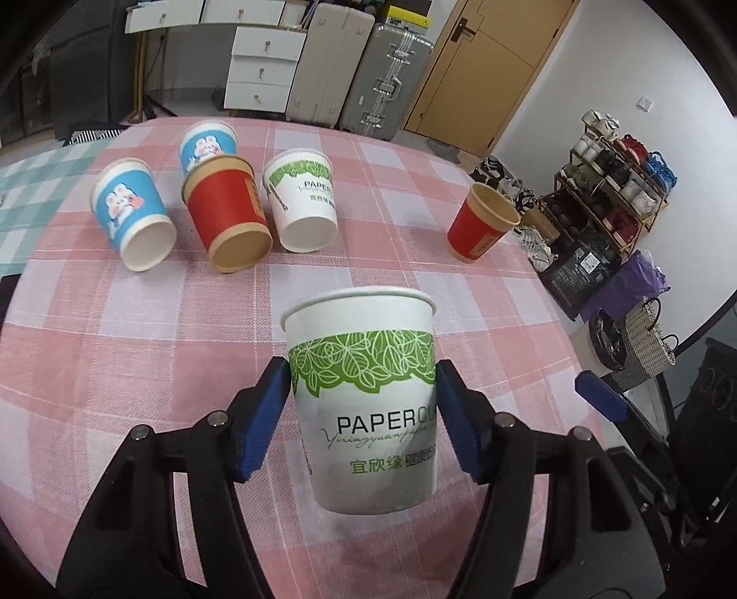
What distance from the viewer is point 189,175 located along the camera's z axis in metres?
0.228

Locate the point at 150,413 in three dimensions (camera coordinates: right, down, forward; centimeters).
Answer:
(-16.0, 9.5, 15.6)

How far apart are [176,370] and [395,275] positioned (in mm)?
248

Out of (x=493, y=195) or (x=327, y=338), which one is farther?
(x=493, y=195)

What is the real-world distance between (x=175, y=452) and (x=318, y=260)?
25.3 cm

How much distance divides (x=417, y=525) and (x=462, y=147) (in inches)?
109.06

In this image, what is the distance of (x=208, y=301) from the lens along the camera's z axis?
0.754ft

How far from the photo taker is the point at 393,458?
89 millimetres

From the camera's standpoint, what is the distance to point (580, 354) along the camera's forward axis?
2.893 ft

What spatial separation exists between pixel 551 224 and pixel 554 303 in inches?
22.73

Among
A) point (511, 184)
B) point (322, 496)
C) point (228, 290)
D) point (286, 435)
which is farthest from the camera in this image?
point (511, 184)

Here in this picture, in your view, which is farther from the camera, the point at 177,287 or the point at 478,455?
the point at 177,287

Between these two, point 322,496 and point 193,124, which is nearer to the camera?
point 322,496

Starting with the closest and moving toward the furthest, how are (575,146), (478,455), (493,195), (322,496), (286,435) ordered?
(478,455) → (322,496) → (286,435) → (493,195) → (575,146)

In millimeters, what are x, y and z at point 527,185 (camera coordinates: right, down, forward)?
(1500, -918, 2114)

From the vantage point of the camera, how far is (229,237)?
0.705 feet

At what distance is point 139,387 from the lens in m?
0.163

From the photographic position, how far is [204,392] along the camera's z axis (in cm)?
18.5

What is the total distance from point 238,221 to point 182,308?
93 mm

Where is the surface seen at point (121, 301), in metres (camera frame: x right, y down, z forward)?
(-0.221, 0.013, 0.194)

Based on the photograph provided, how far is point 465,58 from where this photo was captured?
1551 mm

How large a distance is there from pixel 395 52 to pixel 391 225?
4.744 feet

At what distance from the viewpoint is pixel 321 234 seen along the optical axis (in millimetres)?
280
